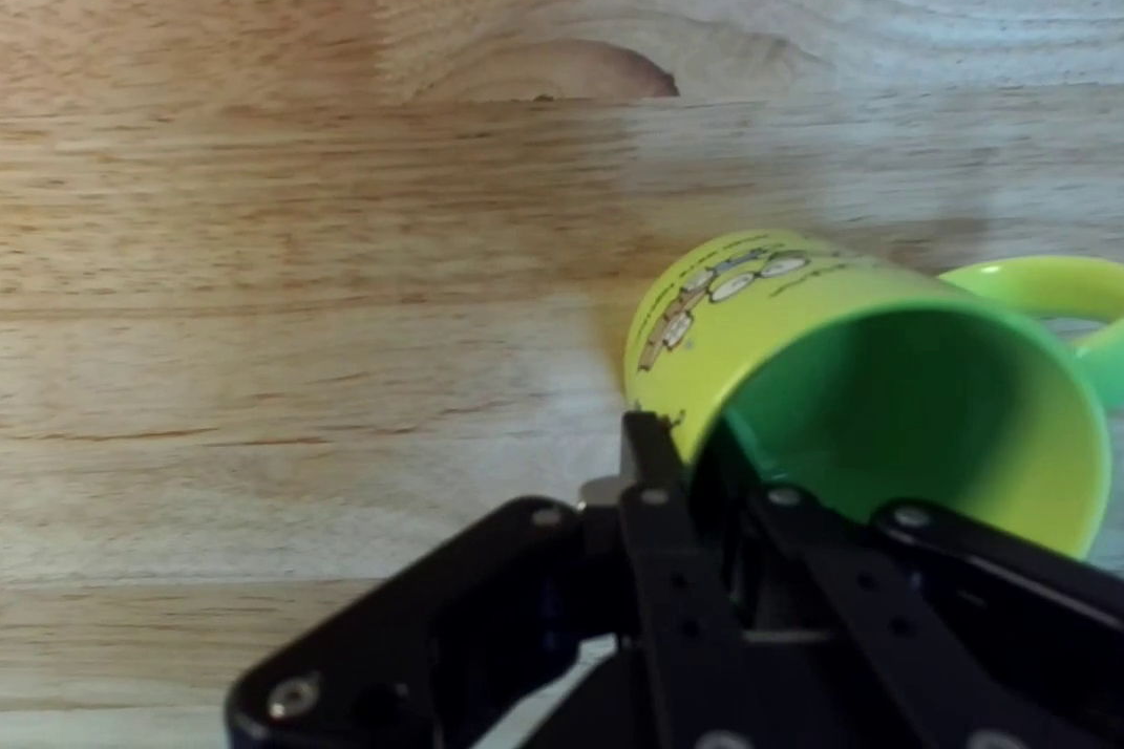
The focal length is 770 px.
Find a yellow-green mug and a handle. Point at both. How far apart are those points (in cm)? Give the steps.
Yellow-green mug: at (893, 385), depth ≈ 21.8 cm
Handle: at (1046, 285), depth ≈ 20.2 cm
Offset across the image ≈ 4.2 cm
Depth offset = 21.8 - 20.2 = 1.6 cm
Total distance = sqrt(offset across the image^2 + depth offset^2) = sqrt(4.2^2 + 1.6^2) = 4.5 cm
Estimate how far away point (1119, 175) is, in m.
0.224
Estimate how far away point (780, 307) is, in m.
0.155
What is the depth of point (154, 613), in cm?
26.8
